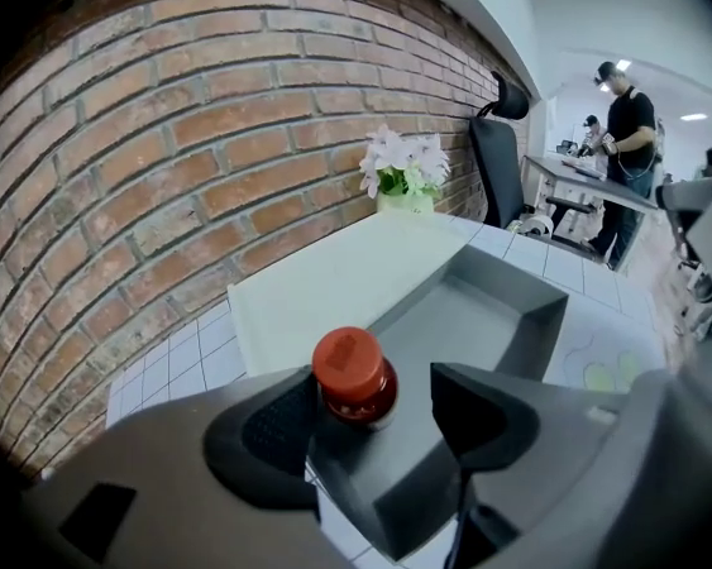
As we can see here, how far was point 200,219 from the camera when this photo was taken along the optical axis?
24.6 centimetres

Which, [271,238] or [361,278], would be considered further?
[271,238]

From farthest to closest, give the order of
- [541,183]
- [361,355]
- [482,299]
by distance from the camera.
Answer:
[541,183] > [482,299] > [361,355]

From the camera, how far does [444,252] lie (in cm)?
18.3

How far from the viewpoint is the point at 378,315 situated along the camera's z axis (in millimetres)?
142

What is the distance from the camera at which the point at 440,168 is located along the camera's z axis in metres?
0.27

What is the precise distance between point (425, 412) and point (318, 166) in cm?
40.1

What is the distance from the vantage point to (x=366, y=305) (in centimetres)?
14.9

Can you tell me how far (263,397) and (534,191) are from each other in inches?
116.39

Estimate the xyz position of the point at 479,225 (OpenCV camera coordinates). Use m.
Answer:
(0.258, -0.122, 0.340)

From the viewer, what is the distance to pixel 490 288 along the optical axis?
0.19 meters

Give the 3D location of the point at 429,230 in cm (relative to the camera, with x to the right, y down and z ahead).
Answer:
(8.7, -6.4, 21.2)

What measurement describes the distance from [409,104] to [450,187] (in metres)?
0.37

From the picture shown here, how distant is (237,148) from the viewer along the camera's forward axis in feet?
0.76

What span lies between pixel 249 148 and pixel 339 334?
329 mm

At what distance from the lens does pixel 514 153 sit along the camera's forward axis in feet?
2.09

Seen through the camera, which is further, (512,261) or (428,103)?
(428,103)

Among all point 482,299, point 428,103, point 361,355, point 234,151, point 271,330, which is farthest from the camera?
point 428,103

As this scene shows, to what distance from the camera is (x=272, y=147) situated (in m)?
0.26

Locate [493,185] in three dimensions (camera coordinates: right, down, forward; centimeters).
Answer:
(50.8, -36.7, 55.0)

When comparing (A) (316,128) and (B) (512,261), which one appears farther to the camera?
(A) (316,128)

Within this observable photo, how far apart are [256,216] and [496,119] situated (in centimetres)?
130.6

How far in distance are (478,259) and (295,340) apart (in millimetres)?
204
